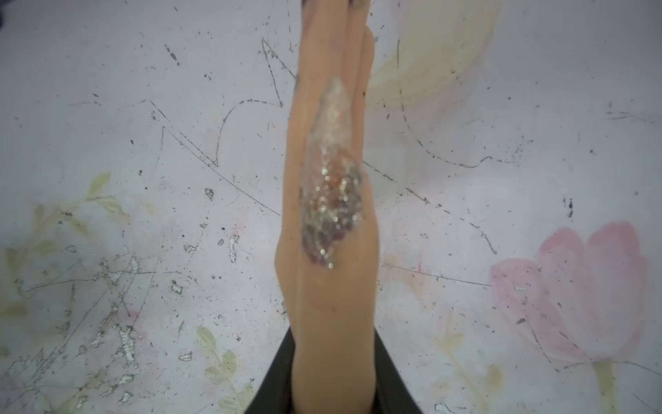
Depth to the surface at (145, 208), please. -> 21 centimetres
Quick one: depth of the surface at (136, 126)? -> 20 centimetres
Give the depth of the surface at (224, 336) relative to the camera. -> 21 centimetres
